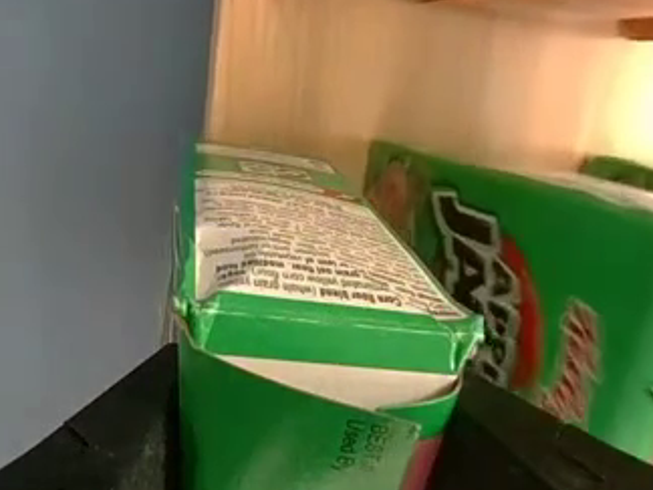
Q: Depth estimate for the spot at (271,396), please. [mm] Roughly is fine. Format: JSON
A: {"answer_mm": 76}
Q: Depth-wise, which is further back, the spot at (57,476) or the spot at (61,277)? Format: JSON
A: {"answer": "spot at (61,277)"}
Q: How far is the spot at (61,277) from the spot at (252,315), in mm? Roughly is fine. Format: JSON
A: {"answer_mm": 187}
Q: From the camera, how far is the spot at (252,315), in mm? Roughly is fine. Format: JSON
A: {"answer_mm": 74}
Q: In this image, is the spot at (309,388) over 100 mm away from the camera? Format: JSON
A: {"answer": false}
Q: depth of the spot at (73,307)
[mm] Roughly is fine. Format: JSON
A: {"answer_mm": 241}
